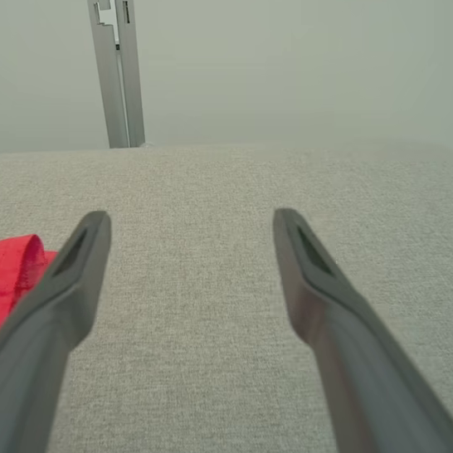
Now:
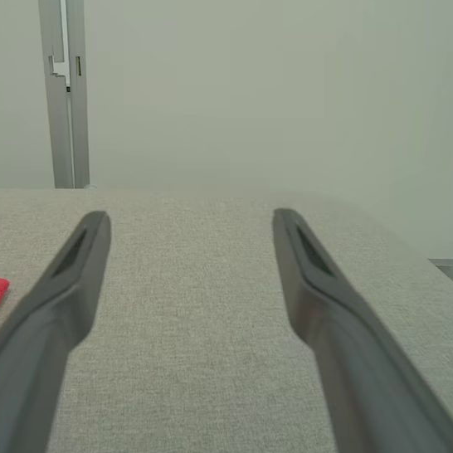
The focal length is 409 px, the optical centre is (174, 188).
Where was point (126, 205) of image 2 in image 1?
[192, 162]
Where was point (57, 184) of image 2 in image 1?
[112, 141]
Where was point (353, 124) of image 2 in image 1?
[444, 57]
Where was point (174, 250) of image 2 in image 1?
[256, 213]
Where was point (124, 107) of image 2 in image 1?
[179, 54]
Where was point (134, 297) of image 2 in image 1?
[218, 271]
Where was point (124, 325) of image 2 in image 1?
[210, 306]
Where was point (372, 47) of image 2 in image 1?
out of view
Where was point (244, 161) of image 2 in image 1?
[314, 107]
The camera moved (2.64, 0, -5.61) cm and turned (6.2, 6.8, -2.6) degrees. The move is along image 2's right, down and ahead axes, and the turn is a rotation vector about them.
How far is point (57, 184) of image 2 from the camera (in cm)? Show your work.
Match in image 1: (112, 141)
Lens distortion: small
Without the rotation = (112, 141) rotated by (-6.2, -6.8, 2.6) degrees = (63, 181)
Parallax in x = 63 - 57 = 6 px, too small to triangulate
Depth ~ 81.9 cm
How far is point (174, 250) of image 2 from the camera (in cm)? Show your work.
Match in image 1: (256, 213)
Lens distortion: small
Without the rotation = (256, 213) rotated by (-6.2, -6.8, 2.6) degrees = (205, 260)
Parallax in x = 205 - 174 = 31 px
Pixels from centre = 205 - 174 = 31 px
Depth = (focal length * move right - pixels from centre * move ahead) / parallax = (409 * 2.64 - 31 * (-5.61)) / 31 = (1079.76 - (-173.91)) / 31 = 1253.67 / 31 = 40.4 cm
